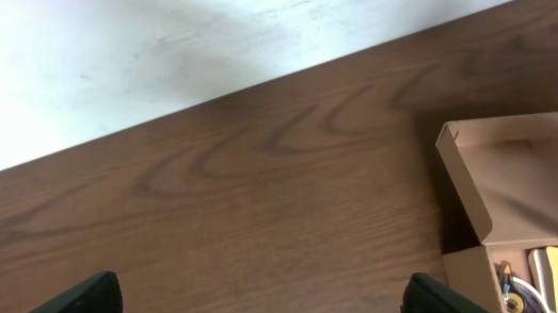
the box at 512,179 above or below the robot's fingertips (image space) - above
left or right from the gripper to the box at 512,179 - right
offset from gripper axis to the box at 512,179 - right by 30.9 cm / down by 12.3 cm
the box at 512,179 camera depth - 41.7 cm
